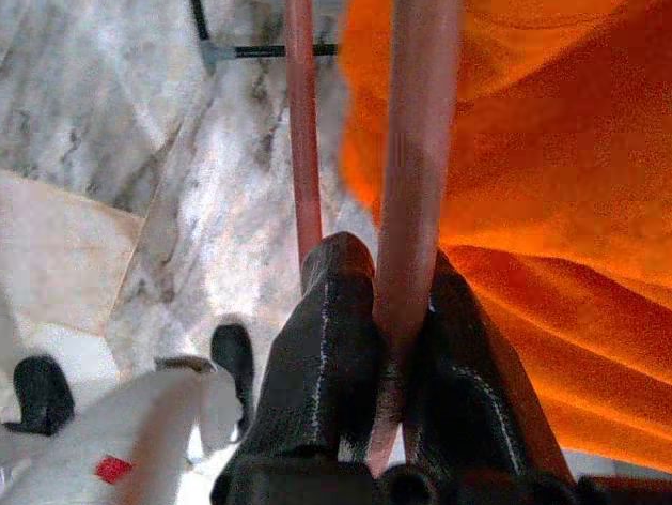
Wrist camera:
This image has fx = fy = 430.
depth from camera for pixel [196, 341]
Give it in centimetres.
69.9 cm.

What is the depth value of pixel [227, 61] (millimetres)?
716 mm.

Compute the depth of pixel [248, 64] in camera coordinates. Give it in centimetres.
71.9 cm.

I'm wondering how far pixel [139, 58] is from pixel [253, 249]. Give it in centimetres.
36.5 cm.

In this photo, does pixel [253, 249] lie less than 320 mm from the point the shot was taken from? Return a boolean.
False

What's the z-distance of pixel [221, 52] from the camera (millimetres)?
696 mm.

